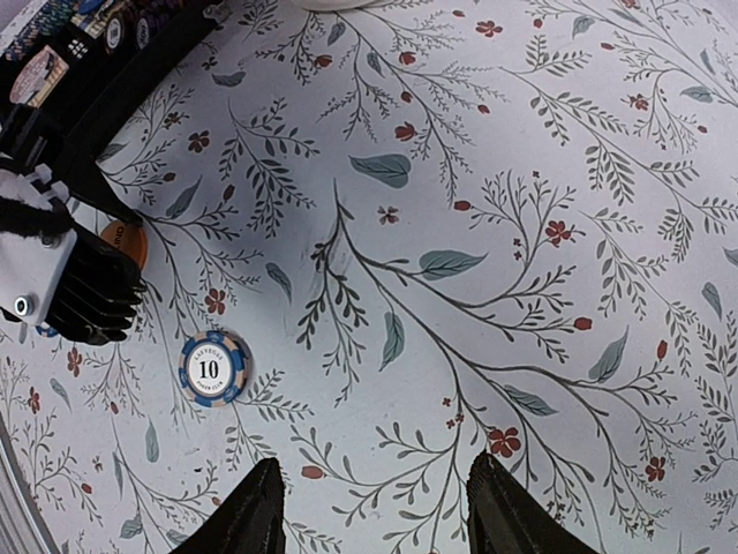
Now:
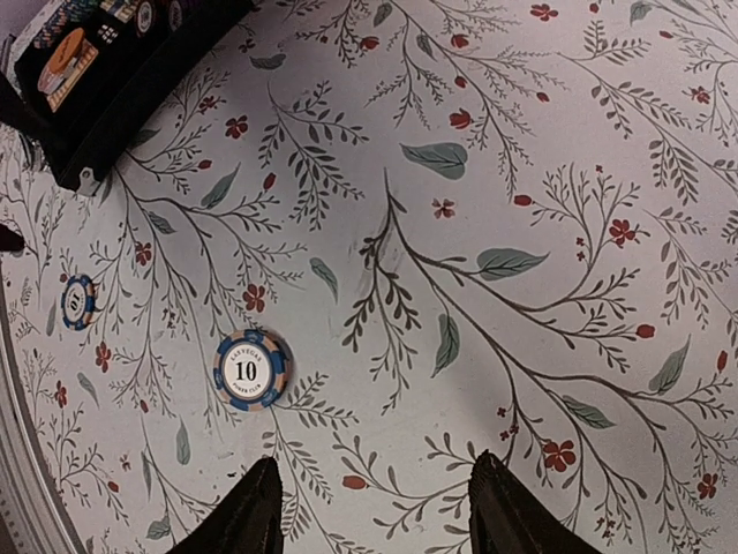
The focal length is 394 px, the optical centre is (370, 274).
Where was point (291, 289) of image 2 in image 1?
[249, 292]
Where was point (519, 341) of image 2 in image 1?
[460, 335]
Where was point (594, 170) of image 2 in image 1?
[531, 175]
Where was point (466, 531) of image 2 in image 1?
[421, 517]
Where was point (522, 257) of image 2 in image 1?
[462, 258]
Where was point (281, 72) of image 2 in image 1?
[241, 89]
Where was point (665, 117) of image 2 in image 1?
[603, 124]
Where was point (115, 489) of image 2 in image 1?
[89, 491]
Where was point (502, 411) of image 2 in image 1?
[447, 401]
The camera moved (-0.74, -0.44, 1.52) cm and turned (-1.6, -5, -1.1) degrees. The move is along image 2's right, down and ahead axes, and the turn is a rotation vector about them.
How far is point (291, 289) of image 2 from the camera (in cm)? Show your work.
Match in image 1: (249, 292)
Lens distortion: small
Without the rotation = (249, 292) rotated by (1.6, 5, 1.1) degrees = (286, 279)
Disparity in y = 279 − 289 = -10 px
Pixels from centre = 279 − 274 = 5 px
Depth = (focal length × move down − pixels from centre × move ahead) / disparity = (394 × (-0.44) − 5 × 1.52) / (-10) = (-173.36 − 7.6) / (-10) = -180.96 / (-10) = 18.1 cm
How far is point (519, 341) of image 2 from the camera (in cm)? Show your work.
Match in image 1: (460, 335)
Lens distortion: too large to triangulate
Depth by eye ≈ 16.2 cm
